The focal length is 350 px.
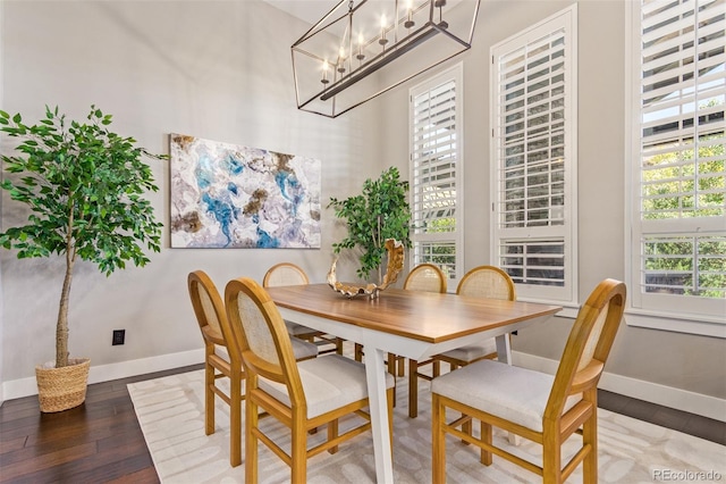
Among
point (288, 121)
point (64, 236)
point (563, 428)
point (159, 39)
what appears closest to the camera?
point (563, 428)

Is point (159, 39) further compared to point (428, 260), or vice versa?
point (428, 260)

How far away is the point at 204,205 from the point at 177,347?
1290 millimetres

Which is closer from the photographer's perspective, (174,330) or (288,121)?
(174,330)

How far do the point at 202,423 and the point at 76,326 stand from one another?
57.1 inches

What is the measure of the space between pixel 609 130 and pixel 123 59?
3851 mm

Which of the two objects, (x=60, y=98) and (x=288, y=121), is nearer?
(x=60, y=98)

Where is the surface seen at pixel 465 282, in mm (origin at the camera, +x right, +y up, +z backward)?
(713, -280, -2455)

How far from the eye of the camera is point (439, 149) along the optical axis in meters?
3.83

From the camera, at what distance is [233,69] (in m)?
3.47

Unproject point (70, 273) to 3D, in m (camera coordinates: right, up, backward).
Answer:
(-1.95, -0.21, -2.36)

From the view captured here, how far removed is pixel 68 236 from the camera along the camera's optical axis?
2.29 meters

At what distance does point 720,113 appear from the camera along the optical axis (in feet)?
6.95

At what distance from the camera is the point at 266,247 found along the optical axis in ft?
11.9

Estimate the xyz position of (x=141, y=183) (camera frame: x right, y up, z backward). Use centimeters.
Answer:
(-156, 41, -248)

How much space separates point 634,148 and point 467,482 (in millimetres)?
2394

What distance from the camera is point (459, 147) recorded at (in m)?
3.61

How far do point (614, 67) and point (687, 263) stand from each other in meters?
1.45

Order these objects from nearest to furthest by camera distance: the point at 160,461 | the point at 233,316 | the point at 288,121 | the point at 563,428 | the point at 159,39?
1. the point at 563,428
2. the point at 233,316
3. the point at 160,461
4. the point at 159,39
5. the point at 288,121

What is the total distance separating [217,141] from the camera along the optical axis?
3.34 meters

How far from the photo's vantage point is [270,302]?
1.21 metres

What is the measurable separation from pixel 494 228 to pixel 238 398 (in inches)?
101

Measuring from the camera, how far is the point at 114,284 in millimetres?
2857
